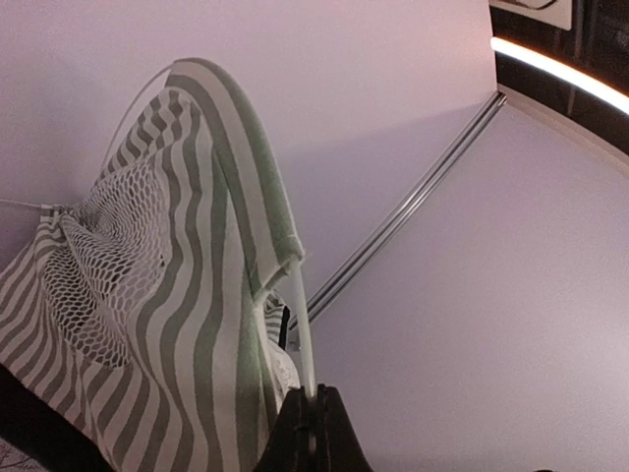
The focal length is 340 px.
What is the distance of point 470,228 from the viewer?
699mm

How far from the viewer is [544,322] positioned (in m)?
0.545

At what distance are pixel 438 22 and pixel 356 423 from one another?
825 millimetres

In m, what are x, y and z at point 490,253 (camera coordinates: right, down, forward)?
(0.389, 0.047, 0.656)

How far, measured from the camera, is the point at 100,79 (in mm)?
280

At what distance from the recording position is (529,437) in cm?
47.1

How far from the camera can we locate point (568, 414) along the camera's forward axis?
44.9 cm

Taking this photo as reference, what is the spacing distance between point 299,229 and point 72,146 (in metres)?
0.411

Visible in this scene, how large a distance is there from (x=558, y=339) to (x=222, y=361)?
68.8 centimetres

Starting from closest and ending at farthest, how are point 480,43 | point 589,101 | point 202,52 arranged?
1. point 202,52
2. point 480,43
3. point 589,101

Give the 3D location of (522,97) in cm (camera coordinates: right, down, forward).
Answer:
(164.2, -104.0, 211.5)

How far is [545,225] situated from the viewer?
610 mm

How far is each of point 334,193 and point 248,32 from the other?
338mm

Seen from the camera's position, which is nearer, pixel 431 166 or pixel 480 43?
pixel 480 43

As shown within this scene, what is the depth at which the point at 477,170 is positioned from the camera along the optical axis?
0.736 metres

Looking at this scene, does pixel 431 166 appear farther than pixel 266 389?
Yes

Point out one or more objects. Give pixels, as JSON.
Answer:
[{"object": "thin white pole", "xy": [300, 315]}]

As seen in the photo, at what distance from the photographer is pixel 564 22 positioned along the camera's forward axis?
4.004 ft
